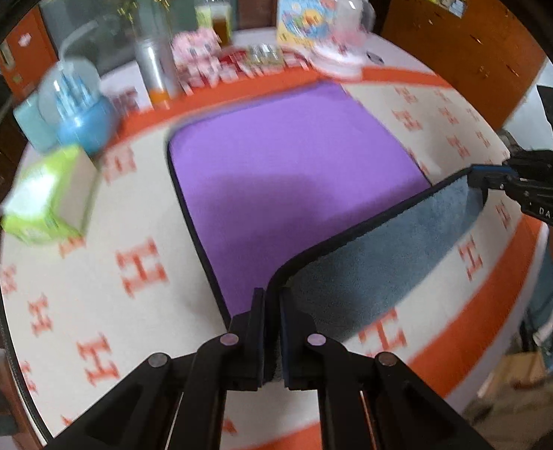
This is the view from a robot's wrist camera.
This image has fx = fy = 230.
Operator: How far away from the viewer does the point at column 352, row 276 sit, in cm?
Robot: around 14.1 cm
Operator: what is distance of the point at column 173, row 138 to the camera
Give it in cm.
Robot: around 24.9 cm
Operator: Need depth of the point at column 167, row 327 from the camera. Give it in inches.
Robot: around 6.6 in
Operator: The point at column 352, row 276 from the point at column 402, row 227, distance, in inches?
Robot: around 2.1 in
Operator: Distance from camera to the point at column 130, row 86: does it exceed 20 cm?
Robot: yes
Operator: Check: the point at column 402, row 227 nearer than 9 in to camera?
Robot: yes
